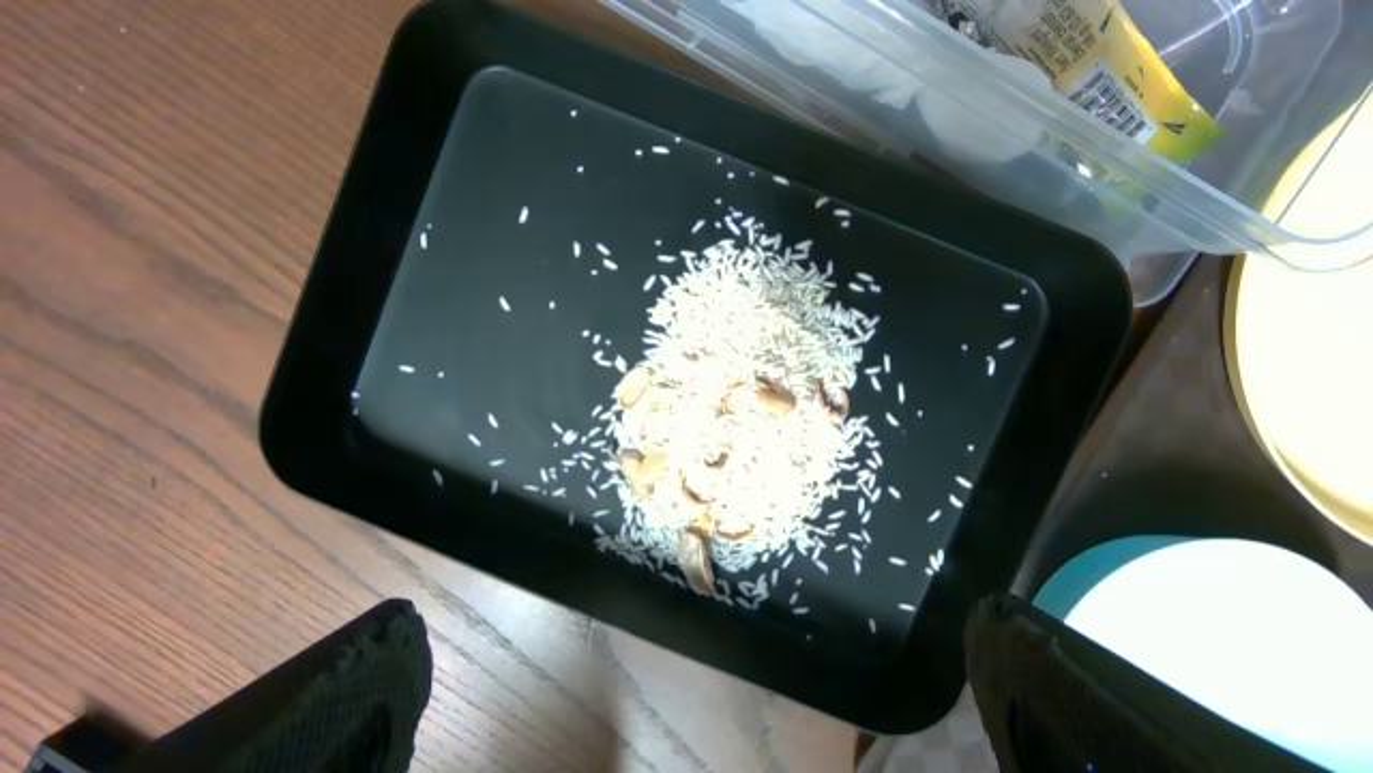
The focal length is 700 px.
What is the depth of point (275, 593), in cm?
29.8
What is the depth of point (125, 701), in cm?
30.4
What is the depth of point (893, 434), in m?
0.277
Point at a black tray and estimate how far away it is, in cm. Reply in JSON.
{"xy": [370, 421], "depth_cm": 28.9}
